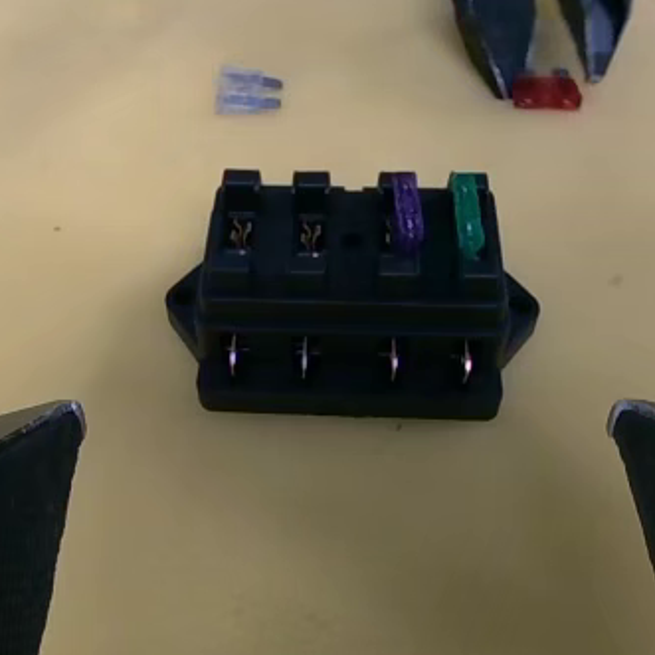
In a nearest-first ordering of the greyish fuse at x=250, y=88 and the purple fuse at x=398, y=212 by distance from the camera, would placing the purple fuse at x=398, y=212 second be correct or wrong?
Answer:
wrong
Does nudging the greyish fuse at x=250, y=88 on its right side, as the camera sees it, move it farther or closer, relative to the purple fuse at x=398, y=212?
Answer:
farther
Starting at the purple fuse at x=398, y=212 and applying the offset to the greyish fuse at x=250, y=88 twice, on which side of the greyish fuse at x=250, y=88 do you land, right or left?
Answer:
left
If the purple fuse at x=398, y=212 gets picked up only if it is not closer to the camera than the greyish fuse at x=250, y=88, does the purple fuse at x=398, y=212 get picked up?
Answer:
no
